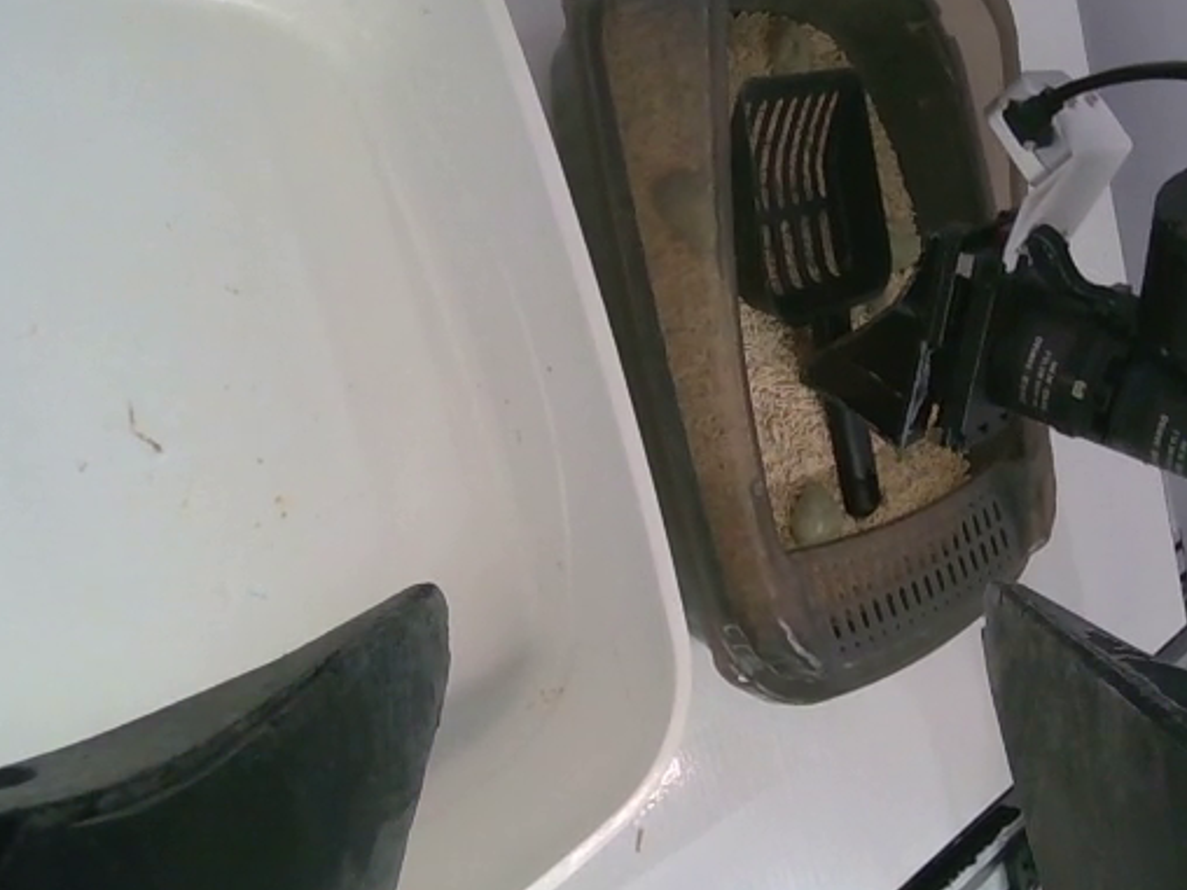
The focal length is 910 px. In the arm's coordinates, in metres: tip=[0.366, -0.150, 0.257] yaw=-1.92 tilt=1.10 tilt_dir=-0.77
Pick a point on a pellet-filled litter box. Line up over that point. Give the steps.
Pellet-filled litter box: at (681, 17)
Where the gripper would land: (312, 583)
Gap right in the image ≈ 0.098 m
Gap up in the image ≈ 0.210 m
Image right, in the arm's axes = (cos(yaw), sin(yaw)) = (cos(-1.92), sin(-1.92)) = (-0.342, -0.940)
Image up, in the arm's axes = (-sin(yaw), cos(yaw)) = (0.940, -0.342)
Move = gap right · image right + gap up · image up = 0.098 · (-0.342, -0.940) + 0.210 · (0.940, -0.342) = (0.164, -0.164) m
Goal = tip + move = (0.366, -0.150) + (0.164, -0.164) = (0.530, -0.314) m
Distance to move = √(0.164² + (-0.164)²) = 0.232 m
Lined up before the move (within 0.02 m)? 0.232 ≥ 0.02, so no
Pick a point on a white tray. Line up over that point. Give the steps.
White tray: at (295, 374)
Where the gripper would land: (312, 583)
Gap right in the image ≈ -0.009 m
Gap up in the image ≈ 0.078 m
Image right, in the arm's axes = (cos(yaw), sin(yaw)) = (cos(-1.92), sin(-1.92)) = (-0.342, -0.940)
Image up, in the arm's axes = (-sin(yaw), cos(yaw)) = (0.940, -0.342)
Move = gap right · image right + gap up · image up = -0.009 · (-0.342, -0.940) + 0.078 · (0.940, -0.342) = (0.076, -0.018) m
Goal = tip + move = (0.366, -0.150) + (0.076, -0.018) = (0.442, -0.168) m
Distance to move = √(0.076² + (-0.018)²) = 0.078 m
Lined up before the move (within 0.02 m)? 0.078 ≥ 0.02, so no
